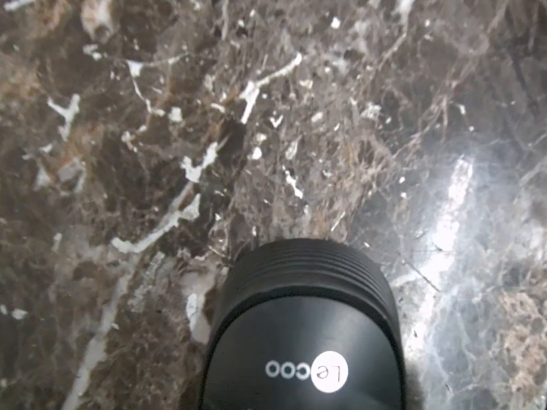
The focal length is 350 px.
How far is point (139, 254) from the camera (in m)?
0.12
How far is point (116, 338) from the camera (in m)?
0.12
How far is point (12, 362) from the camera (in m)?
0.11
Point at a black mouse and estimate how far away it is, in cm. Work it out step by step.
Location: (303, 391)
Endpoints: (200, 397), (404, 397)
Size in the image = 404 - 200 = 204 px
Real size ≈ 5.5 cm
Depth = focal length * real size / size in the image = 350 * 5.5 / 204 = 9.4 cm
